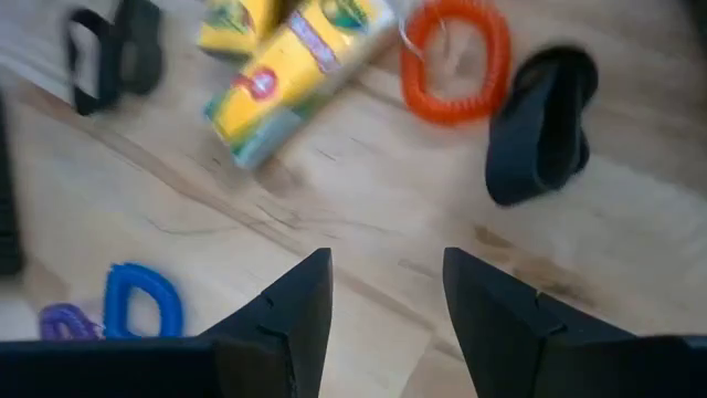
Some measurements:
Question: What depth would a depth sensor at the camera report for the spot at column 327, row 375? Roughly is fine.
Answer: approx. 16cm

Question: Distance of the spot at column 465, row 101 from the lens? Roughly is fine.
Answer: approx. 15cm

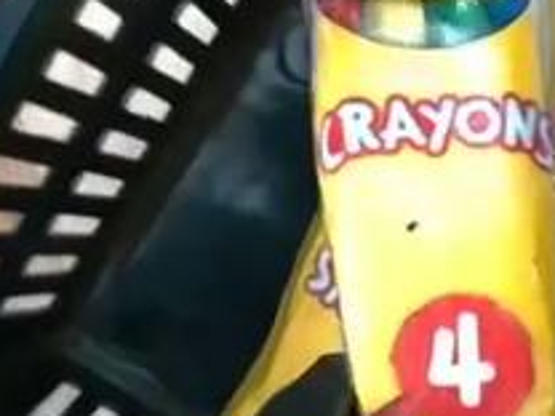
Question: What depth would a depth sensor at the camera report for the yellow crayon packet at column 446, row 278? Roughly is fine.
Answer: approx. 9cm

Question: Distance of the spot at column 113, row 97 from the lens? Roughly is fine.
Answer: approx. 12cm

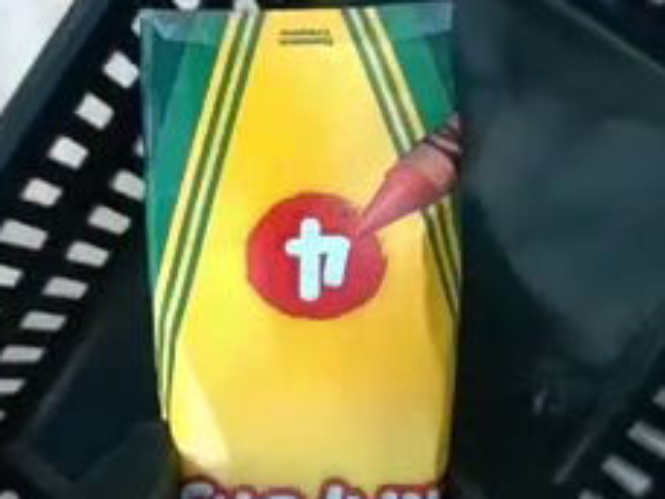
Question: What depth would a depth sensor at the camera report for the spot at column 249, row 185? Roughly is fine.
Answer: approx. 10cm

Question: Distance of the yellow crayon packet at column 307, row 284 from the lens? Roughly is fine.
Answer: approx. 10cm

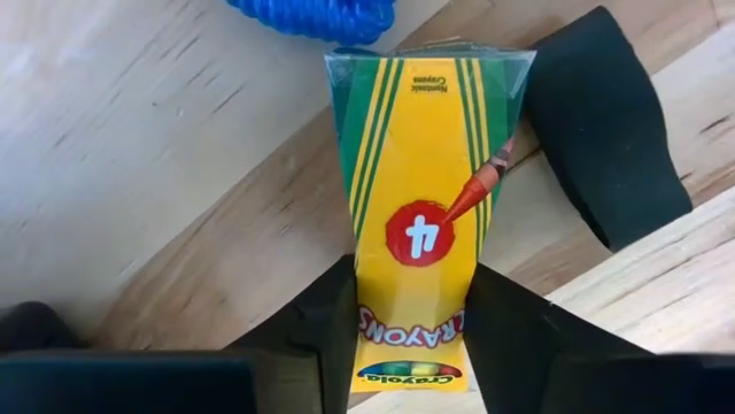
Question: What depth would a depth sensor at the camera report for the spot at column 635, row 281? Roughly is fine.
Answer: approx. 11cm

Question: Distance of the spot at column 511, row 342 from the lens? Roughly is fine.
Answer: approx. 7cm

